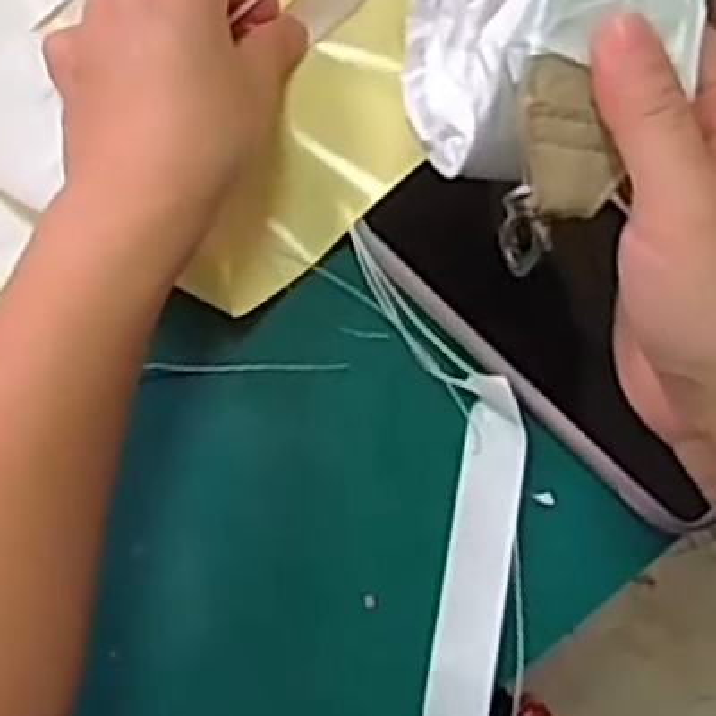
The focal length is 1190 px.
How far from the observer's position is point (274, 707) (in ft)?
1.344

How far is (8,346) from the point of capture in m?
0.318

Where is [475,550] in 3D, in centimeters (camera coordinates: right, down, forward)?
(4.0, 6.7, 42.3)

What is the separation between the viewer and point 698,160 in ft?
0.994

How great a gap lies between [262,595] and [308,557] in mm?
21

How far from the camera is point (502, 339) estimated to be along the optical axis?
17.30 inches

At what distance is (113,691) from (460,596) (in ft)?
0.405

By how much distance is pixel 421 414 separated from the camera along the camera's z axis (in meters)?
0.433

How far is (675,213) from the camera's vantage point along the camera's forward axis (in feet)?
0.994

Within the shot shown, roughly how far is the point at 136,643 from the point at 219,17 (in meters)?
0.213

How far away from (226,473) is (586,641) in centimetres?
80.4

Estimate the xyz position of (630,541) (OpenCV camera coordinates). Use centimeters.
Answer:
(9.5, 6.5, 43.8)

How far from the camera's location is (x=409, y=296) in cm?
43.9

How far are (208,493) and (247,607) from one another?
42 millimetres

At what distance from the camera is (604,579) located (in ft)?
1.429

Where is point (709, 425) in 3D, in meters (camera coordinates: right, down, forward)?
(0.089, 0.017, 0.319)

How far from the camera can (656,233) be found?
30.7cm
